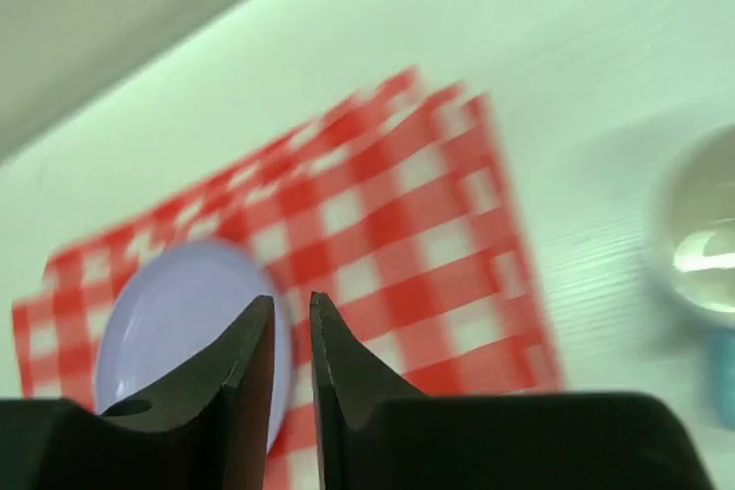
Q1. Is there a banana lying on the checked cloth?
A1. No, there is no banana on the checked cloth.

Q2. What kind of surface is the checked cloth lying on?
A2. A plain, whitish flat surface

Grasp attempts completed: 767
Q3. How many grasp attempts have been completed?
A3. 767 grasp attempts have been completed.

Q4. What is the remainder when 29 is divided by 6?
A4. The remainder is 5.

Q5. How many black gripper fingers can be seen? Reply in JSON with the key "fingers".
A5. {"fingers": 2}

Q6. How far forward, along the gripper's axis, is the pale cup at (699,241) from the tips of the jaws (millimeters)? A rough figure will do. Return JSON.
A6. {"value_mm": 92}

